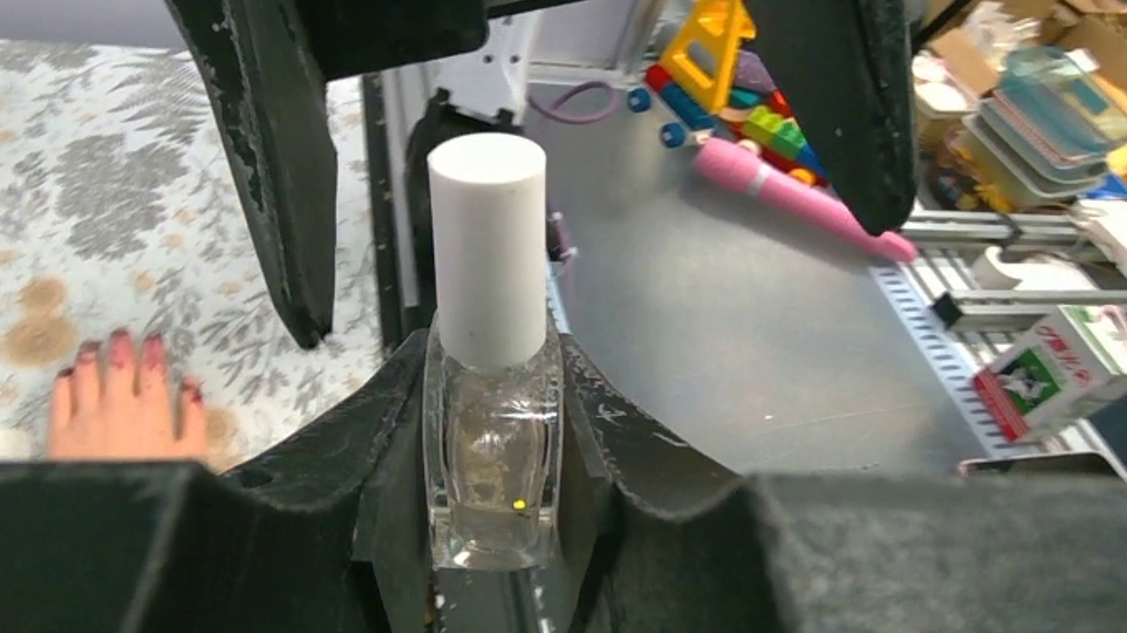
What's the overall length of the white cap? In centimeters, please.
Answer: 3.3 centimetres
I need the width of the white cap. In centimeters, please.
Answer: 1.5 centimetres
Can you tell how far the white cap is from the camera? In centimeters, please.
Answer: 9.3 centimetres
